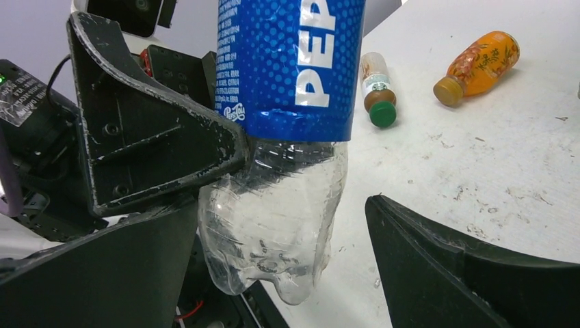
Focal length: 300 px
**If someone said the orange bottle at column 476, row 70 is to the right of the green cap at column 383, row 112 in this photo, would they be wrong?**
No

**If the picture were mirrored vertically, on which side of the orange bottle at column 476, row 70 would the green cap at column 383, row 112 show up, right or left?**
Left

